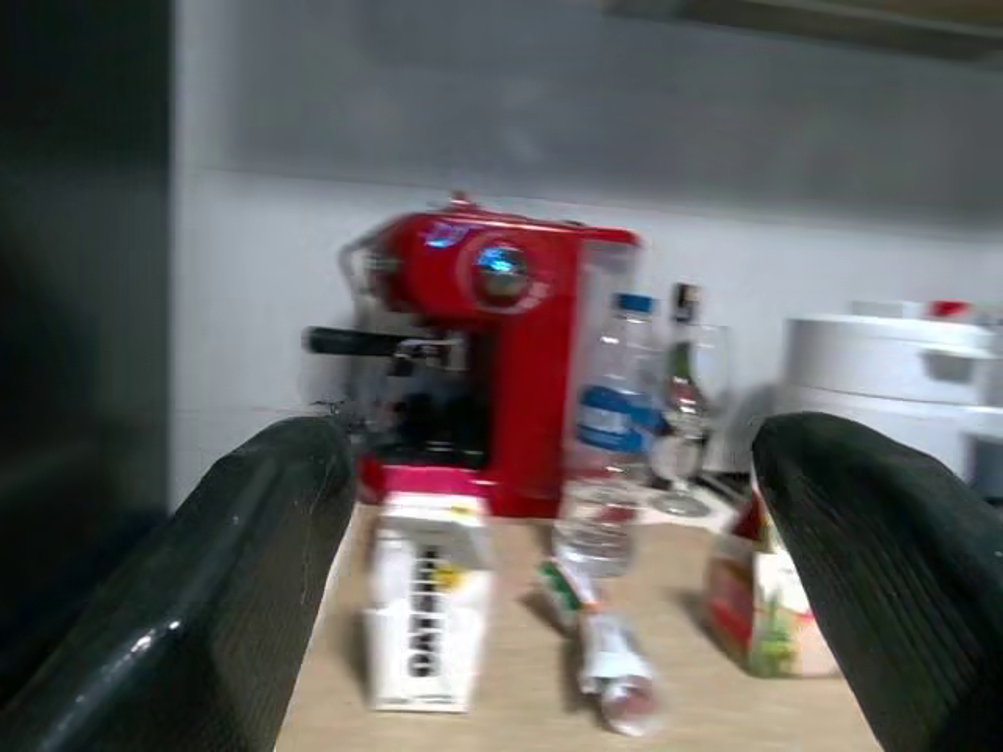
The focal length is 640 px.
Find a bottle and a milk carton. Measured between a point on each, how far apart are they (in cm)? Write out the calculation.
Bottle: at (615, 419), depth ≈ 46.0 cm
Milk carton: at (430, 575), depth ≈ 30.8 cm
Offset in the image plane ≈ 13.2 cm
Depth offset = 46.0 - 30.8 = 15.2 cm
Total distance = √(offset in the image plane² + depth offset²) = √(13.2² + 15.2²) = 20.1 cm
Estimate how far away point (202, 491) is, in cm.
7.0
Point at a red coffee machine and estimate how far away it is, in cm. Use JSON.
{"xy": [506, 290], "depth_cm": 56.6}
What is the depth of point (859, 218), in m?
0.87
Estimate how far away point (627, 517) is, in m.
0.48
